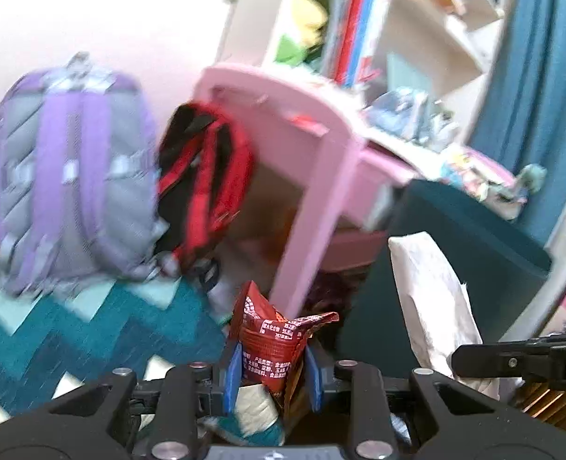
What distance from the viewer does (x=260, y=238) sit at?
115.4 cm

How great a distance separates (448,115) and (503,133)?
0.265 meters

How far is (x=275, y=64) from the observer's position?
2.201 feet

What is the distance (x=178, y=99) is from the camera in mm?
786

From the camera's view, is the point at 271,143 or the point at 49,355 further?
the point at 271,143

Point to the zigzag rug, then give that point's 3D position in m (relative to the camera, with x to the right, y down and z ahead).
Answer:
(44, 327), at (-0.397, 0.153, 0.465)

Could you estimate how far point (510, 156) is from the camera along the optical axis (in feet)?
4.104

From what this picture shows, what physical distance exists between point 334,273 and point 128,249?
0.605 m

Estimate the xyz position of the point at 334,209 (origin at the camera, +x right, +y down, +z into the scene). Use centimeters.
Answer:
(7.7, -3.1, 52.0)

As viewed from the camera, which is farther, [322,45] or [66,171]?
[322,45]

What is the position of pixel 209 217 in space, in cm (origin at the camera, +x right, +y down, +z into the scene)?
(-14.1, -2.5, 66.6)

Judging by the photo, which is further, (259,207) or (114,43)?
(259,207)

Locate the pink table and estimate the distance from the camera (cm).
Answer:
(323, 154), 50.7 cm

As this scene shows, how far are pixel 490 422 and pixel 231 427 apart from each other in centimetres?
66.4

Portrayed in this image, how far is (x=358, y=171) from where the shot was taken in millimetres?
500

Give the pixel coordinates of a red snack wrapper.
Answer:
(276, 332)

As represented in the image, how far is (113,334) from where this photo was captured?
513 millimetres

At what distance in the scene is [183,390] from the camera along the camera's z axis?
0.262ft

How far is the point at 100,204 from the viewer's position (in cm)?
57.9

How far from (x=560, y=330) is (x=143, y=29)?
5.396 feet
